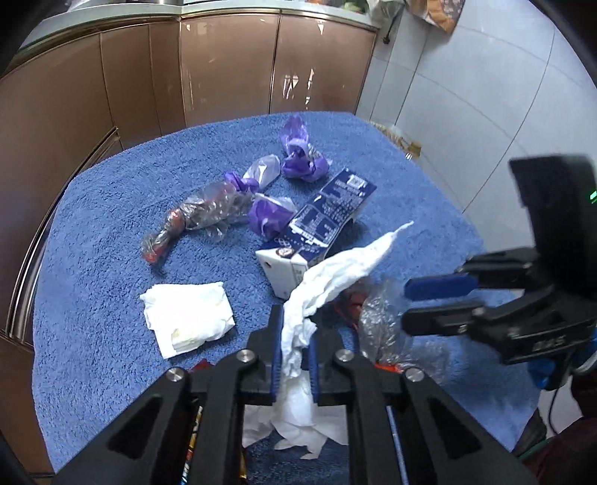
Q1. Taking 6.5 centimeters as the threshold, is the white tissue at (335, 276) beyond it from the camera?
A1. Yes

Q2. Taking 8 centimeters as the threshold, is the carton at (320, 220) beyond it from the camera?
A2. Yes

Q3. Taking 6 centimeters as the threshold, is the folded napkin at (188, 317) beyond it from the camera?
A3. Yes

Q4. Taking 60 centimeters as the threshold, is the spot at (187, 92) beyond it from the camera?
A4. Yes

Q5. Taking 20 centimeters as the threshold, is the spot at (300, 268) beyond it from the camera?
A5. No

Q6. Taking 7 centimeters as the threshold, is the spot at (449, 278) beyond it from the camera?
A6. Yes

